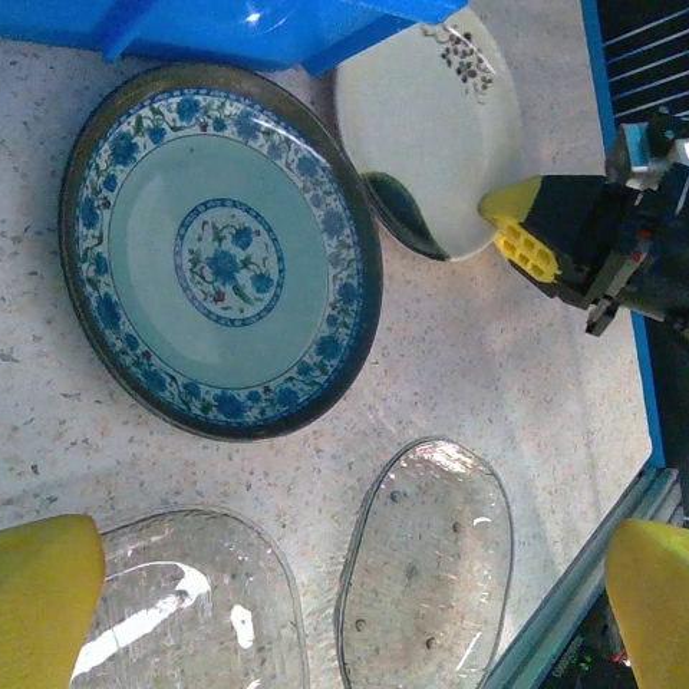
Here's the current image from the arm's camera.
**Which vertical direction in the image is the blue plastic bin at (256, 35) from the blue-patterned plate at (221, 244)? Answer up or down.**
Up

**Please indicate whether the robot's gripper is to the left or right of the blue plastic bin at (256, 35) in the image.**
Right

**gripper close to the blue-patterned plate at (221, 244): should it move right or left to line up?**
Left

